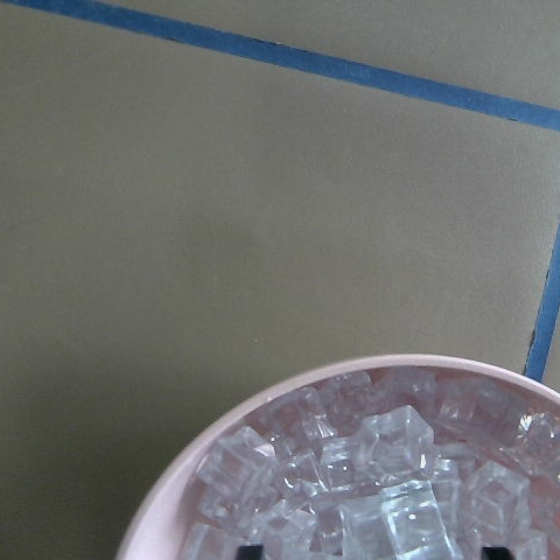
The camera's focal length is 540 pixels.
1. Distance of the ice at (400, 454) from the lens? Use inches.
That's 8.2in.
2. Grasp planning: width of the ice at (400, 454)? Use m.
I'd say 0.029m.
